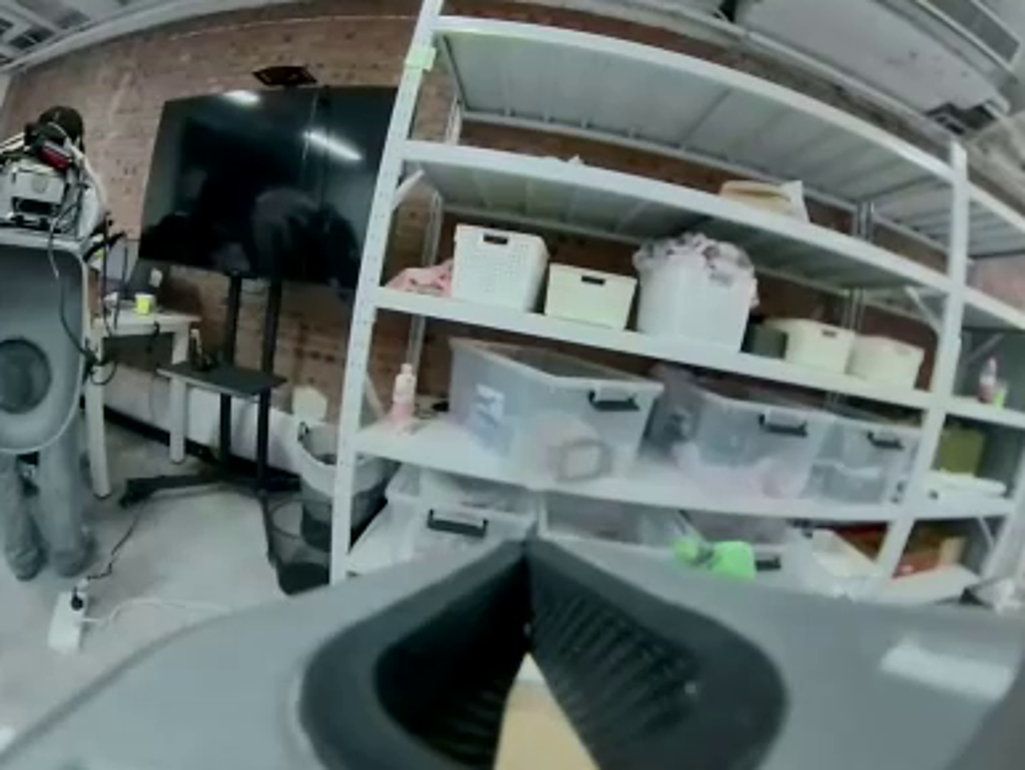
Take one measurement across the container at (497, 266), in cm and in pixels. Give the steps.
Real span: about 24.5 cm
Edge pixels: (455, 261), (542, 275)
Span in the image = sqrt((542 - 455)^2 + (275 - 261)^2) = 88 px
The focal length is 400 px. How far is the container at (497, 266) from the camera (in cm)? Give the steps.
Depth = focal length * real span / span in the image = 400 * 24.5 / 88 = 111.4 cm
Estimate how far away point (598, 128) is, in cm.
151.0
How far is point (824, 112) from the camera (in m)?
0.936
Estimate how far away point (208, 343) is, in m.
1.638
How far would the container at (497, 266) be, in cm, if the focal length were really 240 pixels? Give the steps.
Depth = focal length * real span / span in the image = 240 * 24.5 / 88 = 66.8 cm
